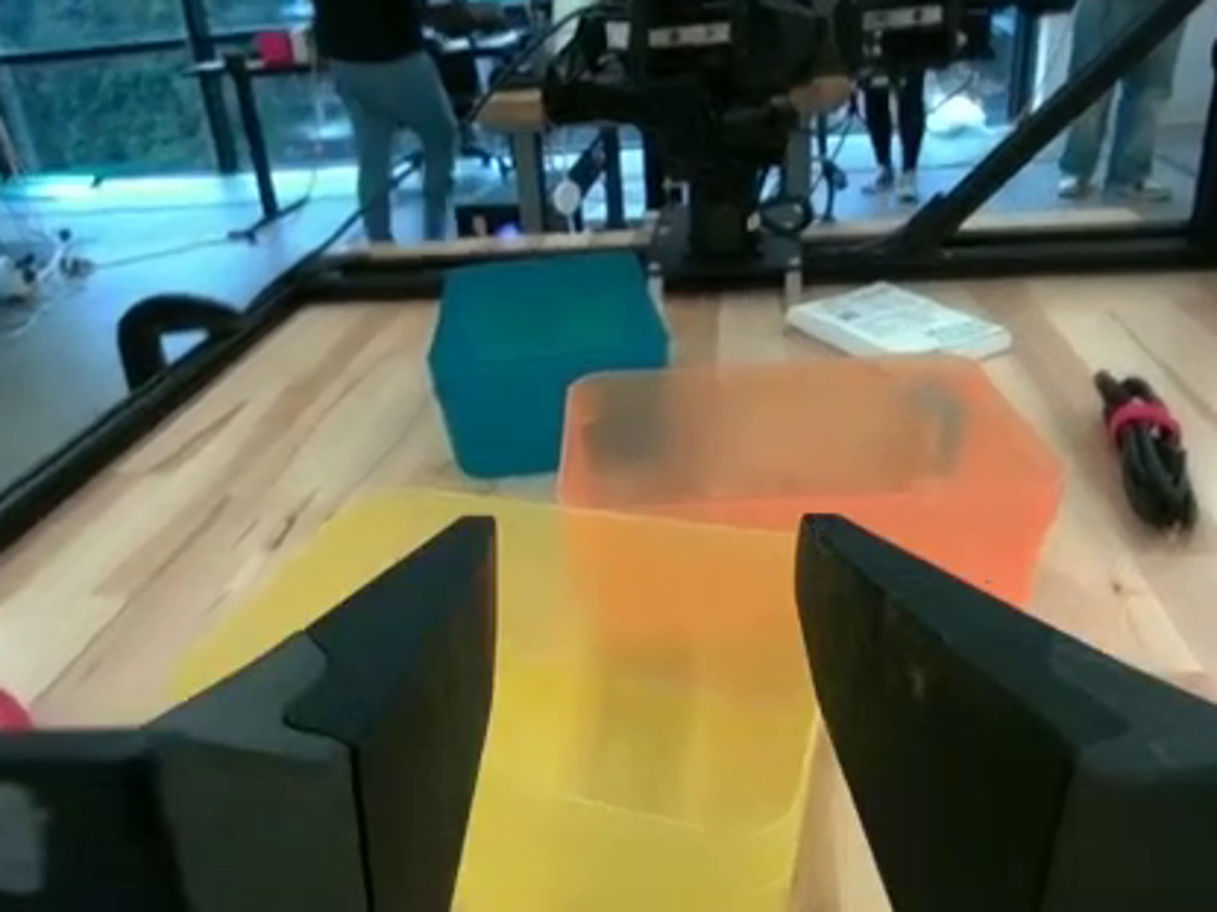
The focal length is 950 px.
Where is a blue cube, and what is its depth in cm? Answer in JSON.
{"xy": [546, 315], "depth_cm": 65.1}
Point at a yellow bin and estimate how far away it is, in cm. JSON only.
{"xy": [643, 775], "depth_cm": 31.3}
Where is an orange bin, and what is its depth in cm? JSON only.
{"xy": [878, 441], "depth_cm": 44.2}
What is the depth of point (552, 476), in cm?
51.1
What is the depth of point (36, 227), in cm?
423.1
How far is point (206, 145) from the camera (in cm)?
445.4
